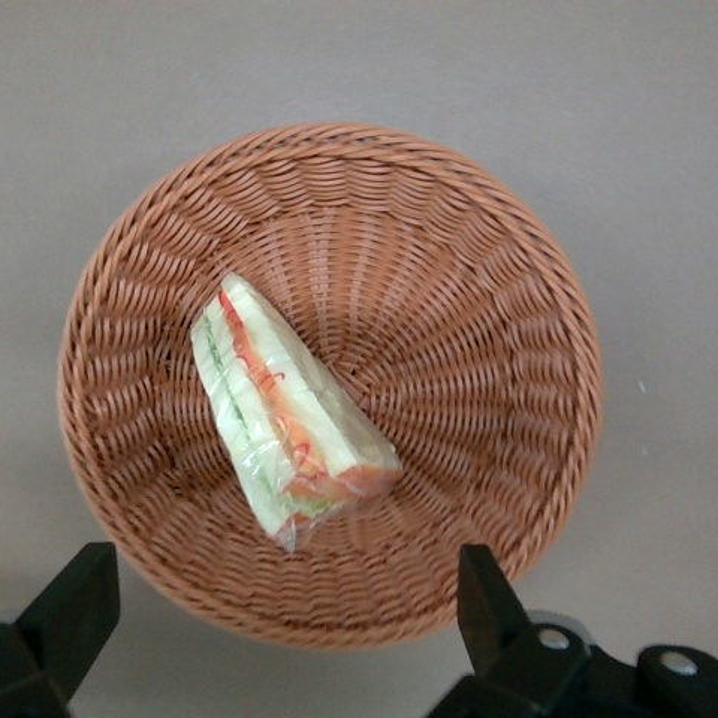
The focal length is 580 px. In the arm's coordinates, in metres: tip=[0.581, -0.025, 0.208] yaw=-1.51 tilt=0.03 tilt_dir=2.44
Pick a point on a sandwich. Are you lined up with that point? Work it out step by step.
Sandwich: pixel (284, 421)
Where the gripper would land: (310, 451)
Gap right in the image: about -0.012 m
Gap up in the image: about 0.010 m
Image right, in the arm's axes = (cos(yaw), sin(yaw)) = (cos(-1.51), sin(-1.51)) = (0.061, -0.998)
Image up, in the arm's axes = (-sin(yaw), cos(yaw)) = (0.998, 0.061)
Move = gap right * image right + gap up * image up = -0.012 * (0.061, -0.998) + 0.010 * (0.998, 0.061) = (0.009, 0.013) m
Target = tip + move = (0.581, -0.025) + (0.009, 0.013) = (0.590, -0.012) m
Length of the move = sqrt(0.009^2 + 0.013^2) = 0.016 m
Lined up (within 0.02 m)? 0.016 < 0.02, so yes
